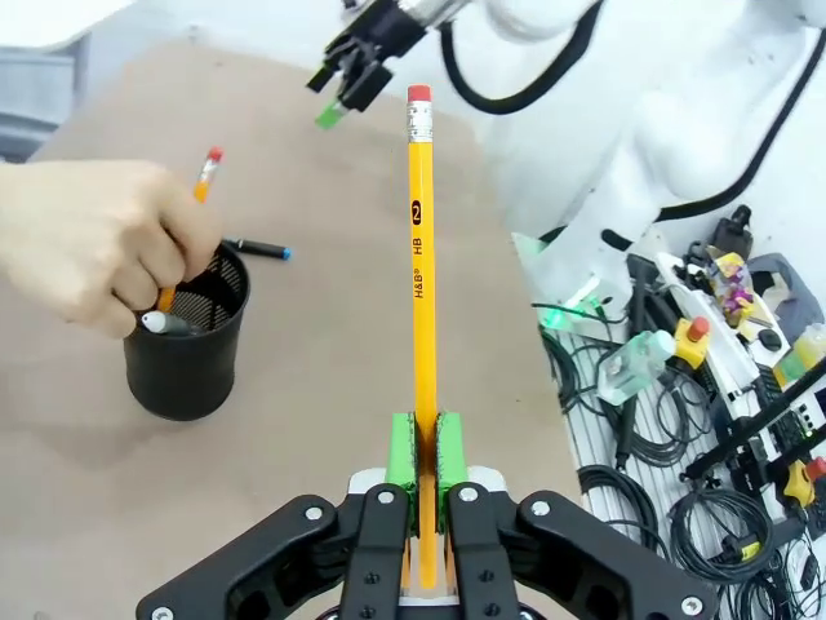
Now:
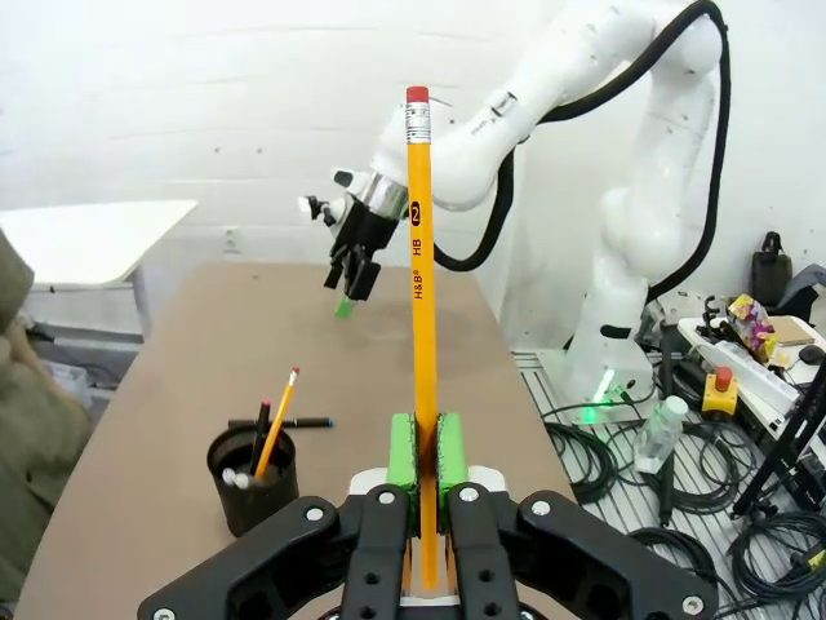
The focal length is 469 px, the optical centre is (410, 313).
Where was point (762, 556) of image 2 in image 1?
[696, 526]
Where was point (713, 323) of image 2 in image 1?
[690, 268]
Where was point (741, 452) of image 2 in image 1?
[694, 411]
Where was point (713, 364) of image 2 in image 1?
[684, 310]
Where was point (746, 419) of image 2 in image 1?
[704, 378]
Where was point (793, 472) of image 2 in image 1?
[740, 450]
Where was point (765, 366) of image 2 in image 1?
[734, 332]
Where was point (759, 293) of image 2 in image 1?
hidden
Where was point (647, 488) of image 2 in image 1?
[604, 420]
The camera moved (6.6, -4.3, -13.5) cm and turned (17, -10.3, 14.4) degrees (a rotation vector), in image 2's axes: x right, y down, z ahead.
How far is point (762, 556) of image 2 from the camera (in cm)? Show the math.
In image 1: (696, 526)
Lens distortion: too large to triangulate
Depth ≈ 51.3 cm
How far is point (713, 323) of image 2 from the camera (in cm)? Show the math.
In image 1: (690, 268)
Lens distortion: too large to triangulate
Depth ≈ 98.4 cm
